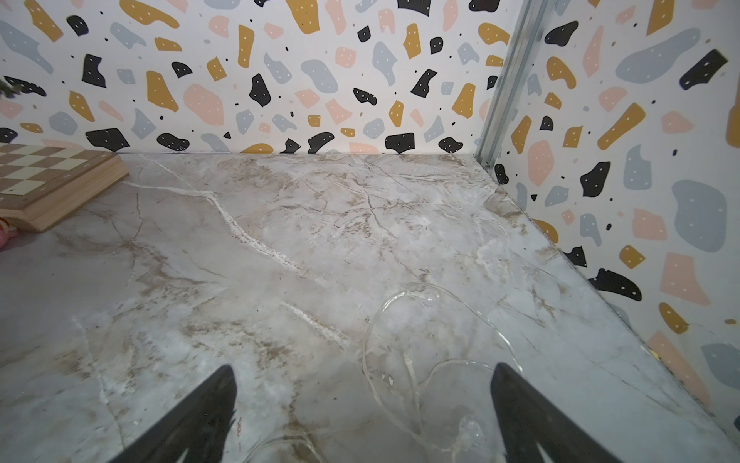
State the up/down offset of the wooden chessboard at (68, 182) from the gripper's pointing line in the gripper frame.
up by 0.4 centimetres

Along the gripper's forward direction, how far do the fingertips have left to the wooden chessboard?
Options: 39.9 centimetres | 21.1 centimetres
21.1 centimetres

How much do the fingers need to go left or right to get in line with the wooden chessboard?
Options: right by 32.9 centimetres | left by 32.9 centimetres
left by 32.9 centimetres

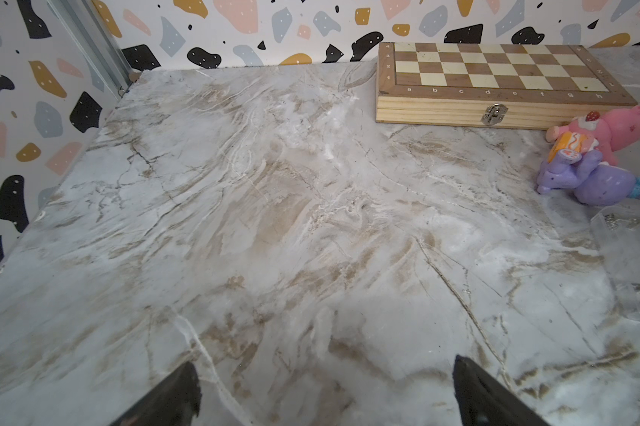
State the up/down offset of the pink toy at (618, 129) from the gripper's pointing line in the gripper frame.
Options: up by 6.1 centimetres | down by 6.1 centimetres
up by 6.1 centimetres

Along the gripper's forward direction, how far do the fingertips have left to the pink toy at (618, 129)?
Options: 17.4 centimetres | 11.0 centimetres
17.4 centimetres

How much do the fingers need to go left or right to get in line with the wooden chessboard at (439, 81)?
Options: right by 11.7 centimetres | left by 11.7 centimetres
right by 11.7 centimetres

